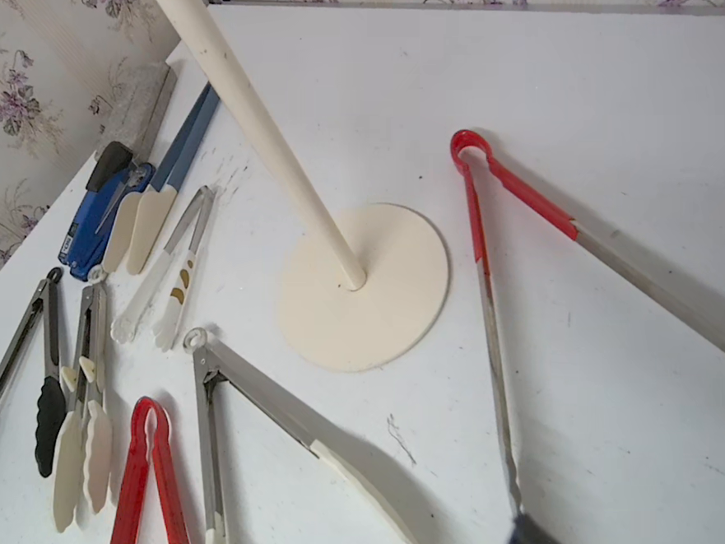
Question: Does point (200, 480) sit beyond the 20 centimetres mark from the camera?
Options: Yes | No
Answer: Yes

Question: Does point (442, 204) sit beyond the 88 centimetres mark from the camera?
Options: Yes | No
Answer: No

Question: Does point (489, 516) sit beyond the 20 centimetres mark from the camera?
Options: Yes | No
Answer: Yes

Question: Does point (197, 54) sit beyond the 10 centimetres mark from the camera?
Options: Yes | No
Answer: Yes

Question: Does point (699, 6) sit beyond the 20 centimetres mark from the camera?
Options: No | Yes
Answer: Yes

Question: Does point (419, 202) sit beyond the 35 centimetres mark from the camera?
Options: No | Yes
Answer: Yes

